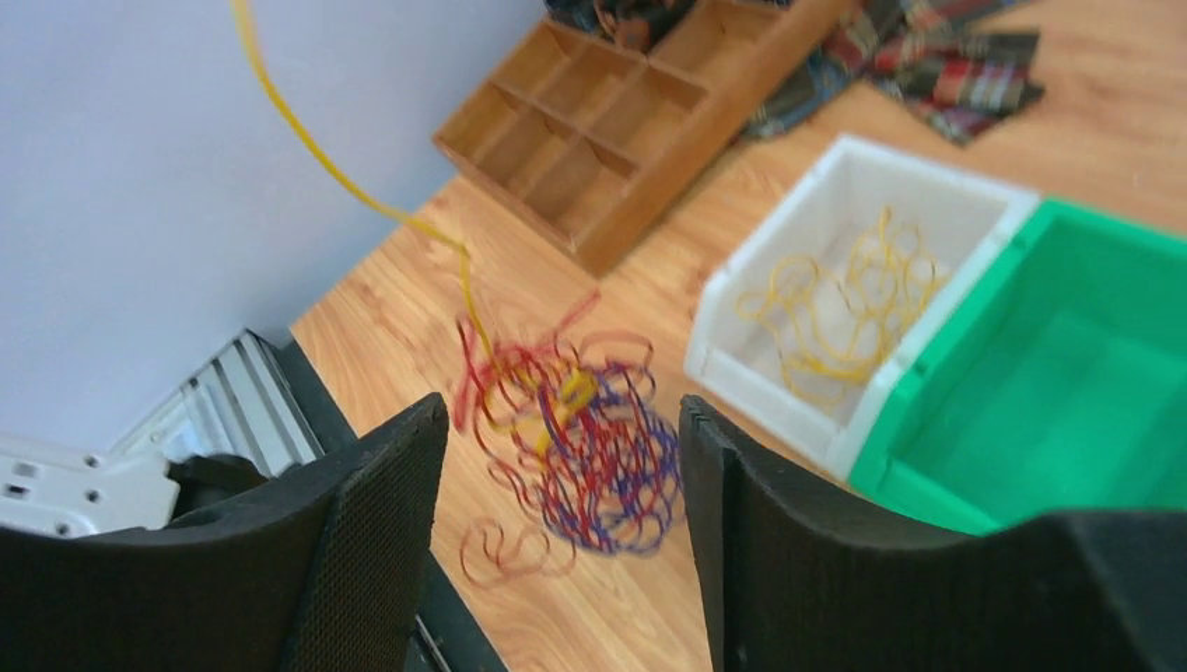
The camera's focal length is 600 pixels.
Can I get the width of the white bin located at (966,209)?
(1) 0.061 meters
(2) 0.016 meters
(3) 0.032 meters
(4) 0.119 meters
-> 4
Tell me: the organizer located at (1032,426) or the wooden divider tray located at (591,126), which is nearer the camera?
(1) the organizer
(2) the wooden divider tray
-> 1
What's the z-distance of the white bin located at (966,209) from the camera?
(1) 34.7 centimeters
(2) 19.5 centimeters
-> 1
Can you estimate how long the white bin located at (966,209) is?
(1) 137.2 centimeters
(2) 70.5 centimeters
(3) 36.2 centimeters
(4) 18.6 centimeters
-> 4
